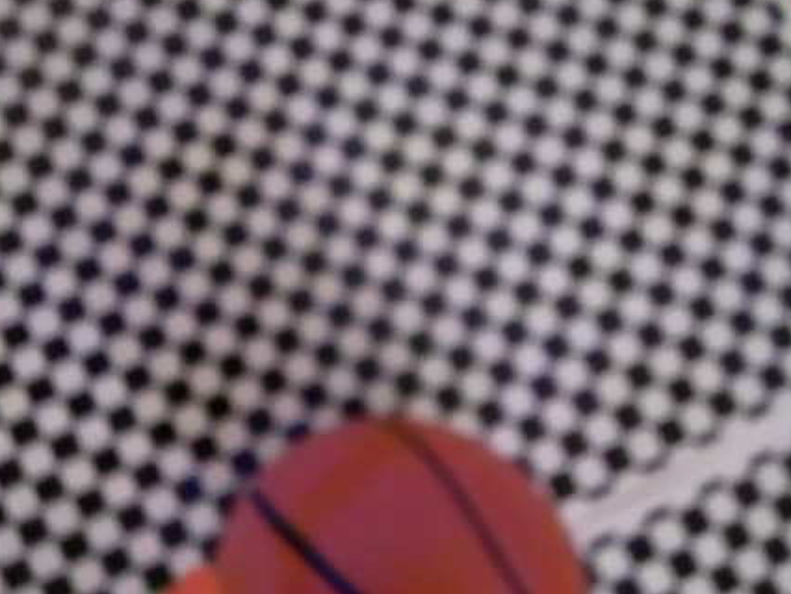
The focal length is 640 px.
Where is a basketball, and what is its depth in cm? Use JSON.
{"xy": [401, 576], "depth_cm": 8.6}
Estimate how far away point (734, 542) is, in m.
0.150
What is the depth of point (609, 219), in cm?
15.8
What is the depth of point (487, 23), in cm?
16.3
